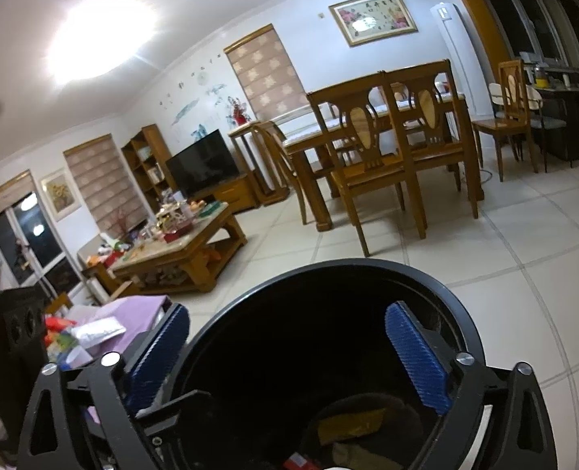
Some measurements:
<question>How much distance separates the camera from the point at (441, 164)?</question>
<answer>Depth: 128 centimeters.</answer>
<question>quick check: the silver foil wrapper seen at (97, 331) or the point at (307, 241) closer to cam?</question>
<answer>The closer one is the silver foil wrapper seen at (97, 331).</answer>
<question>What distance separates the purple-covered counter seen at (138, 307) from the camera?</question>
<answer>Approximately 38 centimeters.</answer>
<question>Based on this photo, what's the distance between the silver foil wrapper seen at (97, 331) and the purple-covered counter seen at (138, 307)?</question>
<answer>About 9 centimeters.</answer>
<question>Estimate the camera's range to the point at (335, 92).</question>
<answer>I'd estimate 106 centimeters.</answer>
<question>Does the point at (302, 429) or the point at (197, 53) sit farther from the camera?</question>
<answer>The point at (197, 53) lies farther out.</answer>
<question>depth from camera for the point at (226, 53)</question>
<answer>I'd say 286 centimeters.</answer>
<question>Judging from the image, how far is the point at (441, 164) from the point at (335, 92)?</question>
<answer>It comes to 77 centimeters.</answer>
